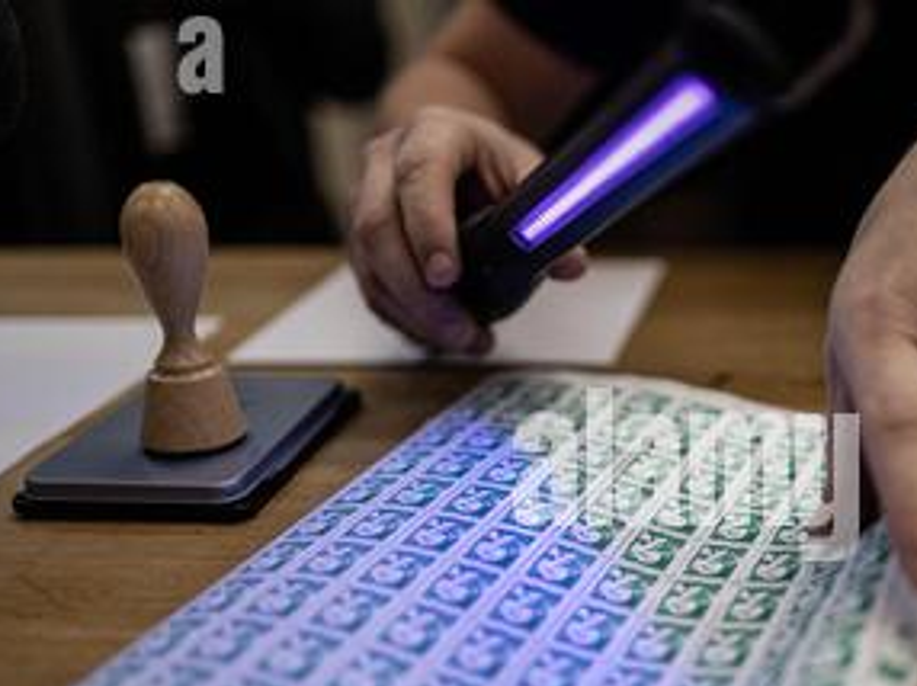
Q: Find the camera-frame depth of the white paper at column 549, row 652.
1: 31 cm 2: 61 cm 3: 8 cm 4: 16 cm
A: 2
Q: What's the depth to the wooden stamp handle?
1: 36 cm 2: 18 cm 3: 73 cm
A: 3
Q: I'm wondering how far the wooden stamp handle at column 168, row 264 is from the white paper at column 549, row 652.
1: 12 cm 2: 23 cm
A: 2
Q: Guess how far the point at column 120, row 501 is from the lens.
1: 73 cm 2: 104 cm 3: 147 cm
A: 1
